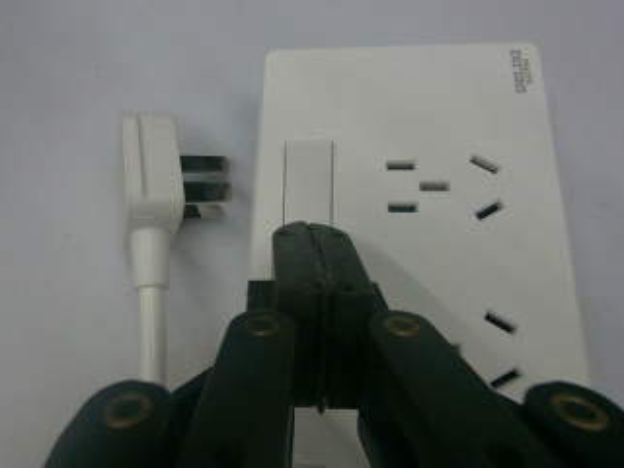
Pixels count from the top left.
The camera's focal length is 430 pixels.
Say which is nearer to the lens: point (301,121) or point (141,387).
Point (141,387)
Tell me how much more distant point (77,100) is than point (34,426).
About 33 millimetres
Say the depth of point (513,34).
About 163 millimetres
